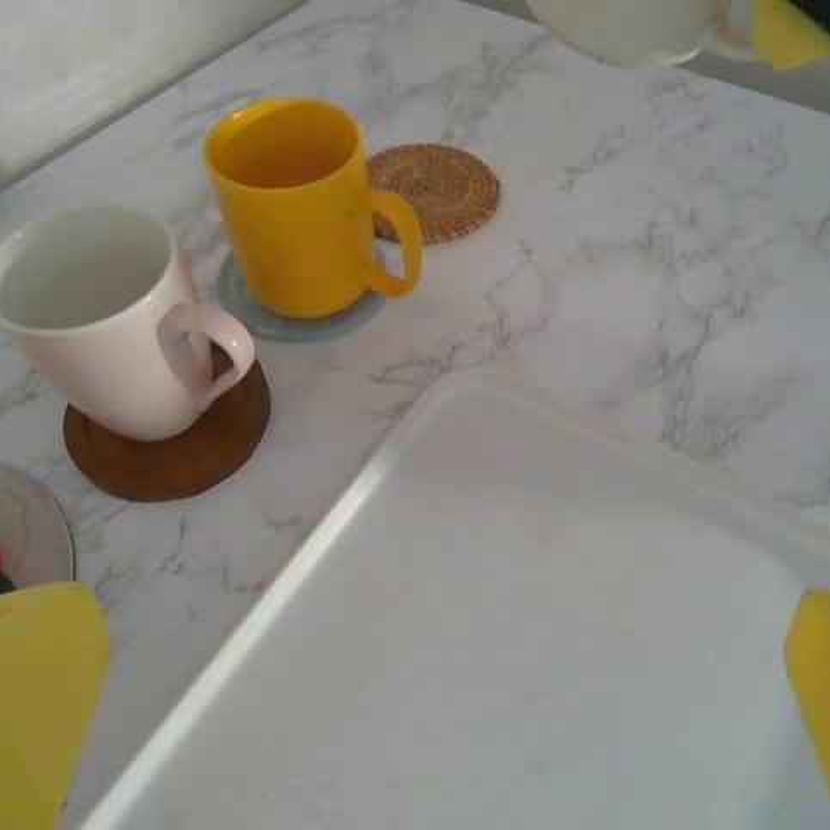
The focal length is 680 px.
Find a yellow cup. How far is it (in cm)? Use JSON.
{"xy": [300, 206], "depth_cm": 32.8}
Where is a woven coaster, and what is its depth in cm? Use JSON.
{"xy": [433, 192], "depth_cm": 47.6}
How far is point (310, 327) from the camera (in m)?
0.404
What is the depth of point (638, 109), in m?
0.540
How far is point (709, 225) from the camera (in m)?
0.460
